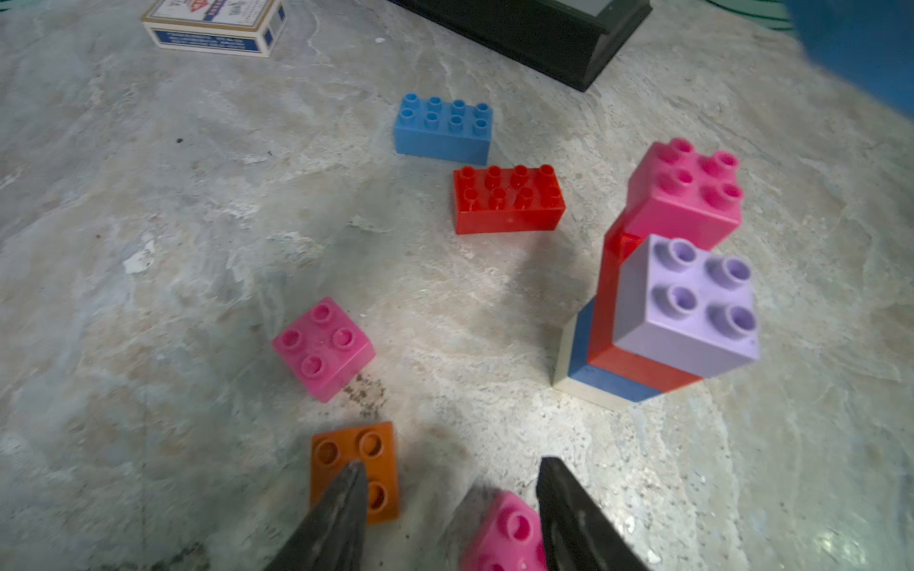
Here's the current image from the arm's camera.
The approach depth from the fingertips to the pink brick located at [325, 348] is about five centimetres.
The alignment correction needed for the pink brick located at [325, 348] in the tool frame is five centimetres to the left and zero centimetres up.
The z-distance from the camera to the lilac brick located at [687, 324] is nine centimetres.
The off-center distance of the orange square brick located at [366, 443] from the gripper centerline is three centimetres to the left.
